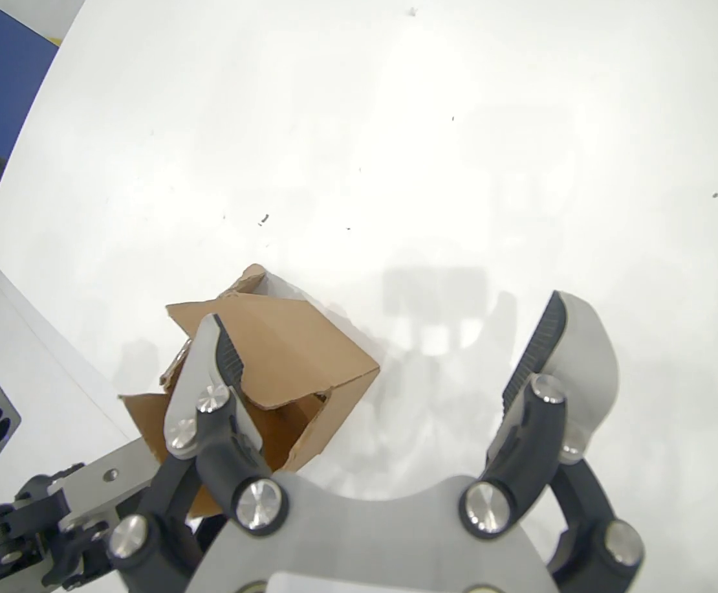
**I need the actual distance from point (433, 388) to point (595, 70), not the on-screen one. Answer in a sentence.**
My estimate is 0.239m.

**distance camera point (107, 342)
Tell me briefly.**
Roughly 0.311m.

**0.1m — is point (595, 70) closer than that to the camera?**
No

**Which one is farther, camera-wise: point (693, 164) or point (261, 139)? Tell me briefly.**
Point (261, 139), I'd say.

**What is the depth value of point (680, 110)? Answer in a sentence.**
Point (680, 110) sits about 0.175m away.

